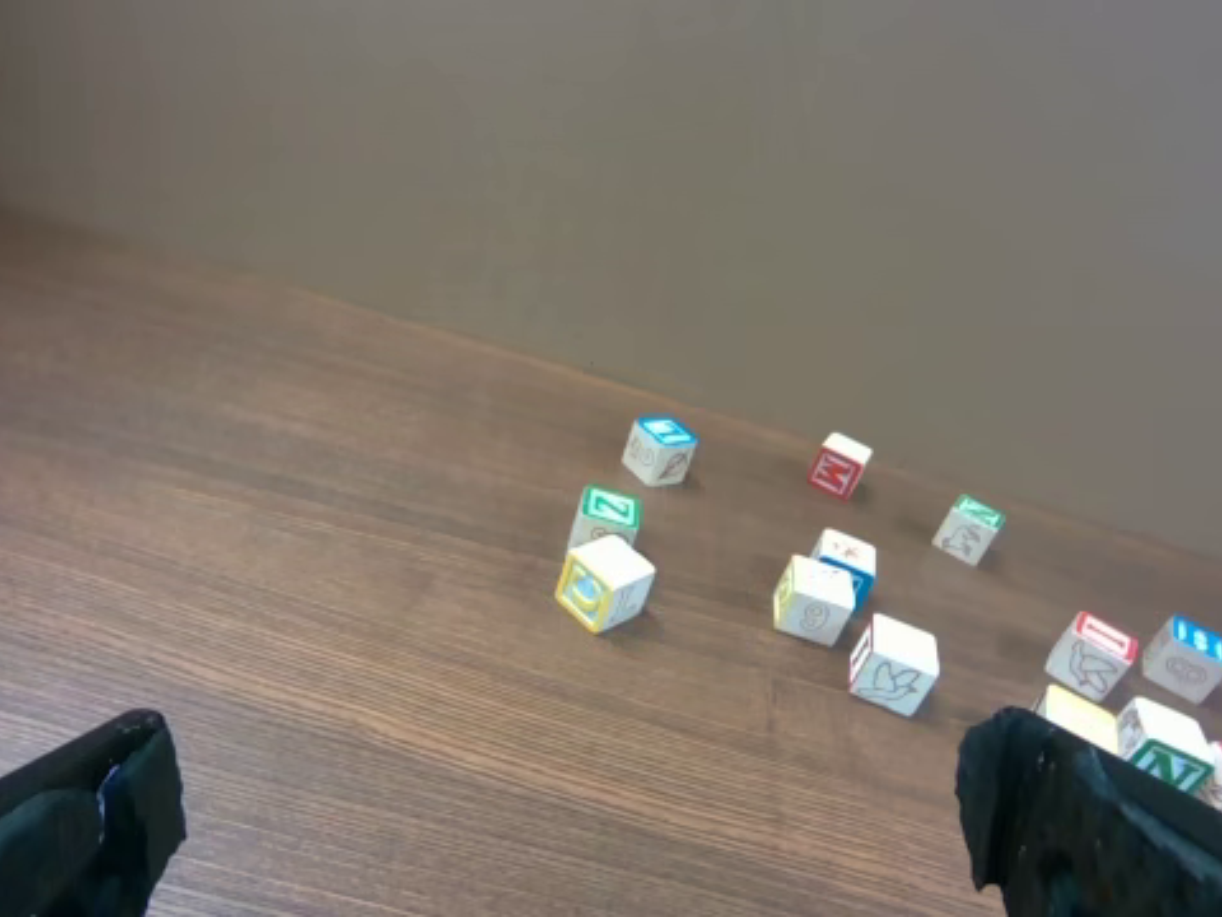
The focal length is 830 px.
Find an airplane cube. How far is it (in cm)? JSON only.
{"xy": [897, 653], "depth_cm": 37.4}
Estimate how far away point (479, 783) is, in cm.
29.4
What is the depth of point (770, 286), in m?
0.585
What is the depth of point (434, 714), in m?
0.314
